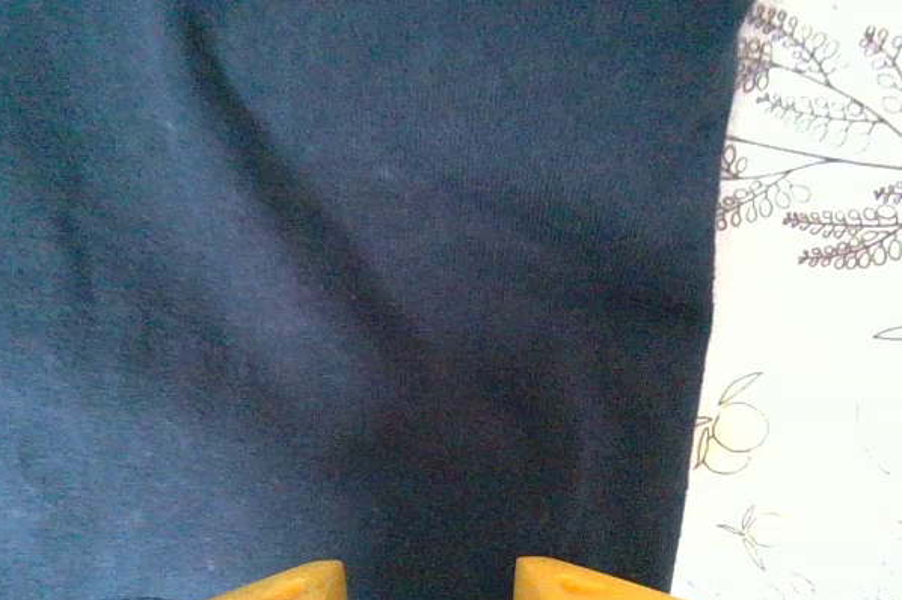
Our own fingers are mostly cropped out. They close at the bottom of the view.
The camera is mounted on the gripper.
To touch the dark navy t-shirt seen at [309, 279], the robot must shift its gripper 2 centimeters left, 4 centimeters up and 3 centimeters forward.
